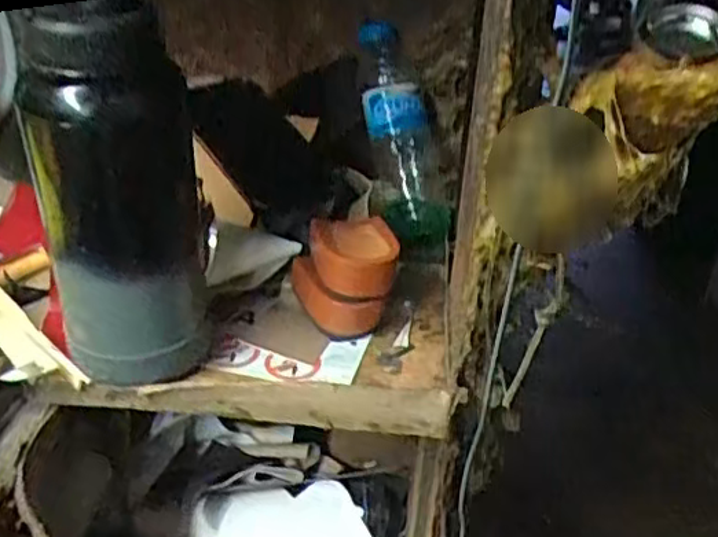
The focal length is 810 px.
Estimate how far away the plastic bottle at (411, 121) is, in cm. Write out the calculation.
Endpoints: (384, 20), (421, 248)
True span: about 20.4 cm
Span in the image = sqrt((421 - 384)^2 + (248 - 20)^2) = 231 px
Depth = focal length * true span / span in the image = 810 * 20.4 / 231 = 71.5 cm
